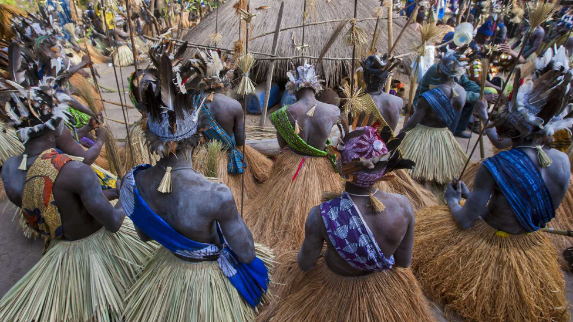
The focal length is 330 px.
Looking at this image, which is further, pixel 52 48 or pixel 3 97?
pixel 52 48

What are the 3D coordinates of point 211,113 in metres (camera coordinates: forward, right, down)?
(3.20, -0.73, -0.46)

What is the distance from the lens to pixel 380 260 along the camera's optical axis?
1695mm

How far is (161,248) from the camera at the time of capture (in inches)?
80.0

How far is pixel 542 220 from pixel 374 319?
1.33m

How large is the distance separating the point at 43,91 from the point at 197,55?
1.55 m

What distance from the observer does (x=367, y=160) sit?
5.17 ft

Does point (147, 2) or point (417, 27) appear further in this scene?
point (147, 2)

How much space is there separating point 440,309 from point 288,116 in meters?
2.00

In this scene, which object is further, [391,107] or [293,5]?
[293,5]

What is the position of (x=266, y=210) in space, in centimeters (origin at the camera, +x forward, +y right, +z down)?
(327, -19, 49)

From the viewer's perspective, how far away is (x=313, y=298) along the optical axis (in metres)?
1.94

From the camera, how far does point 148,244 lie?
2445 mm

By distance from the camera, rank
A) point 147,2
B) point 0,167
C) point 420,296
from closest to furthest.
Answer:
1. point 420,296
2. point 0,167
3. point 147,2

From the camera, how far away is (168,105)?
1.51 m

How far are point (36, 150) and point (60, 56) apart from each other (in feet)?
9.64

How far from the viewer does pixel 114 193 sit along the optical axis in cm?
226

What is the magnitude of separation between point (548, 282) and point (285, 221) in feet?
6.63

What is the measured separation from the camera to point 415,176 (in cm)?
403

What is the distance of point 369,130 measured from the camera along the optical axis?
1.67 meters

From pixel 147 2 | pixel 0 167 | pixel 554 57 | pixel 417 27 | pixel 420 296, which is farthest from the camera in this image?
pixel 147 2

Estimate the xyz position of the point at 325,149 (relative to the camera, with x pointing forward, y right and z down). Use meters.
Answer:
(3.32, 0.39, -0.12)

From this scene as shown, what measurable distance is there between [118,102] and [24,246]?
15.9 ft
